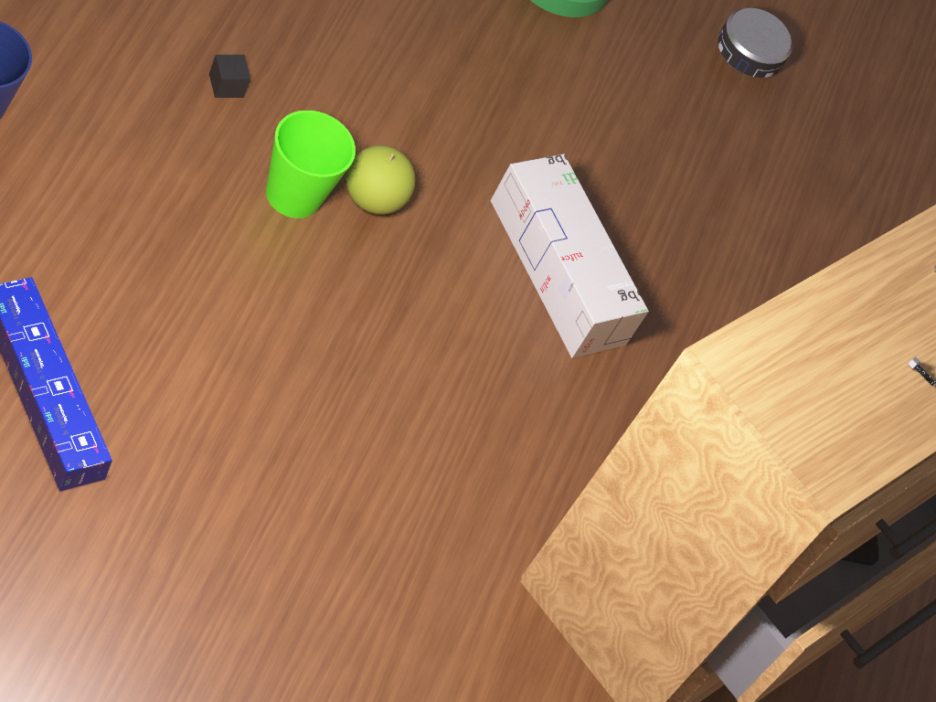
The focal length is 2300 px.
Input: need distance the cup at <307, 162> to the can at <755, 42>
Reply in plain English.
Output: About 0.61 metres, straight-line.
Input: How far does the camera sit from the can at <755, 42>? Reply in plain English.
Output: 2.70 metres or so.
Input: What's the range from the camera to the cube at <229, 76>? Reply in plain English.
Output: The cube at <229, 76> sits about 2.43 metres away.
